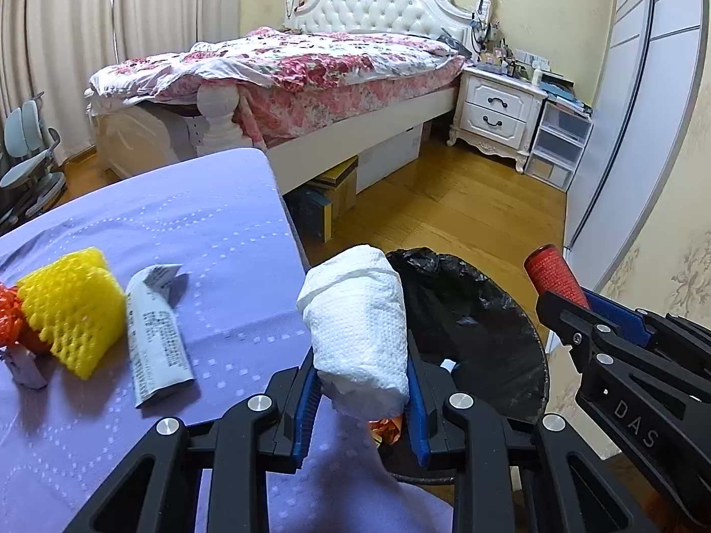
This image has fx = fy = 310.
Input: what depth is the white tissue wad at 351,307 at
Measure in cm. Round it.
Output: 10 cm
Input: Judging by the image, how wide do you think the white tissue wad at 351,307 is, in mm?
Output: 32 mm
